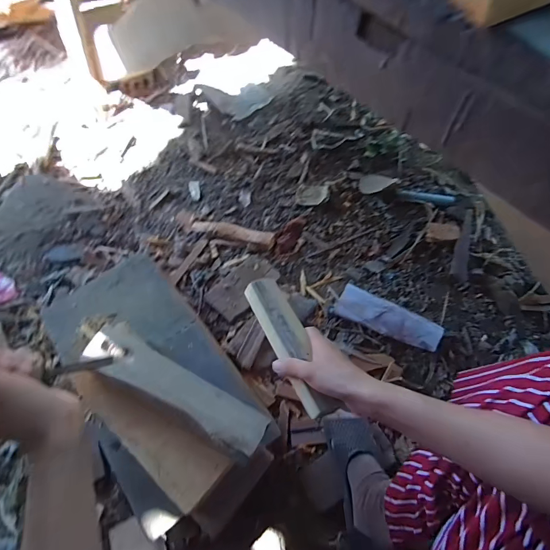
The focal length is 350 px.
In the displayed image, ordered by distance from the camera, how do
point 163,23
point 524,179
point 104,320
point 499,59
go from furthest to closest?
point 163,23 → point 104,320 → point 524,179 → point 499,59

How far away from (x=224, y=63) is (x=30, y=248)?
0.88 m

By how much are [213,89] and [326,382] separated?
108.4 cm

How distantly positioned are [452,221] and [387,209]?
0.562 feet

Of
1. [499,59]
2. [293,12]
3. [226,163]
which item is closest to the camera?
[499,59]

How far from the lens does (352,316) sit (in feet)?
2.53

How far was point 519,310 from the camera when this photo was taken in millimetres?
819

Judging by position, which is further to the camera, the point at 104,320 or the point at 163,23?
the point at 163,23

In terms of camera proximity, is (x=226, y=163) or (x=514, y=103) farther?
(x=226, y=163)

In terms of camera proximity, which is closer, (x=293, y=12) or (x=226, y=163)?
(x=293, y=12)

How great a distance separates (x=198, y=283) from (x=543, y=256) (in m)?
0.67

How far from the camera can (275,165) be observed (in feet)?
3.41

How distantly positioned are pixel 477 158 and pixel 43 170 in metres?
1.08

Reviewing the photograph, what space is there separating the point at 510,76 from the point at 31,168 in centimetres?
114.0

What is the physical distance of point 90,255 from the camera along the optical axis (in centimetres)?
89.7

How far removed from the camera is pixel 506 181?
1.177 feet

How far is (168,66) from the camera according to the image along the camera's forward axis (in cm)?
121.6

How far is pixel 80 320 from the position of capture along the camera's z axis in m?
0.69

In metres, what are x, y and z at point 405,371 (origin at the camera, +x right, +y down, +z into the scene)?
(0.281, 0.207, 0.742)

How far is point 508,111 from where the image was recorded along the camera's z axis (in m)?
0.32

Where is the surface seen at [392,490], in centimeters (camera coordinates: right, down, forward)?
(17.1, 31.3, 50.4)

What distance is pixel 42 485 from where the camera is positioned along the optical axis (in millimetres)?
292

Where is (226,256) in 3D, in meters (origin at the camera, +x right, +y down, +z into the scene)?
(-0.118, -0.046, 0.881)
